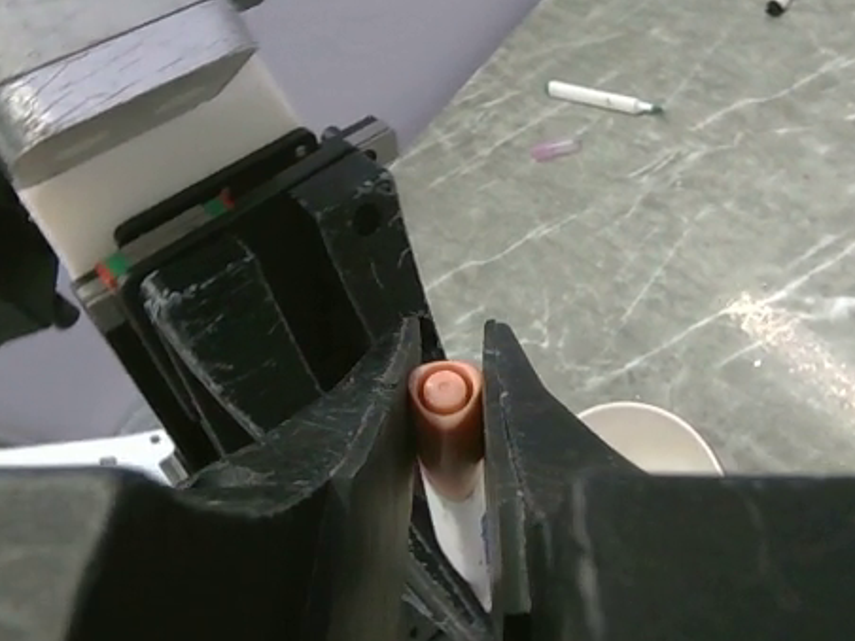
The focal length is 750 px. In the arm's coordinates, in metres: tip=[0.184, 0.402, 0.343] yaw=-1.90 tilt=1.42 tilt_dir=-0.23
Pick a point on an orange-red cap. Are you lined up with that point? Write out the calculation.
Orange-red cap: at (447, 403)
Spot straight below the gripper: (804, 550)
Gap right in the picture ≈ 0.013 m, ignoring height (the point only appears left of the landing spot because of the viewpoint)
Gap up in the picture ≈ -0.021 m, ignoring height (the point only appears above the landing spot because of the viewpoint)
Picture right, in the arm's axes = (cos(yaw), sin(yaw)) = (cos(-1.90), sin(-1.90)) = (-0.323, -0.946)
Picture up, in the arm's axes = (-sin(yaw), cos(yaw)) = (0.946, -0.323)
Move = gap right × picture right + gap up × picture up = 0.013 × (-0.323, -0.946) + (-0.021) × (0.946, -0.323) = (-0.024, -0.006) m
Goal = tip + move = (0.184, 0.402) + (-0.024, -0.006) = (0.160, 0.396) m
Distance to move = √((-0.024)² + (-0.006)²) = 0.025 m
Lined up (within 0.02 m)? 0.025 ≥ 0.02, so no
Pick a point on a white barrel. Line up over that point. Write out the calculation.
White barrel: at (468, 517)
Spot straight below the gripper: (804, 550)
Gap right in the picture ≈ -0.006 m
Gap up in the picture ≈ -0.031 m, ignoring height (the point only appears above the landing spot because of the viewpoint)
Picture right, in the arm's axes = (cos(yaw), sin(yaw)) = (cos(-1.90), sin(-1.90)) = (-0.323, -0.946)
Picture up, in the arm's axes = (-sin(yaw), cos(yaw)) = (0.946, -0.323)
Move = gap right × picture right + gap up × picture up = -0.006 × (-0.323, -0.946) + (-0.031) × (0.946, -0.323) = (-0.027, 0.016) m
Goal = tip + move = (0.184, 0.402) + (-0.027, 0.016) = (0.157, 0.418) m
Distance to move = √((-0.027)² + 0.016²) = 0.031 m
Lined up to begin with (within 0.02 m)? 0.031 ≥ 0.02, so no
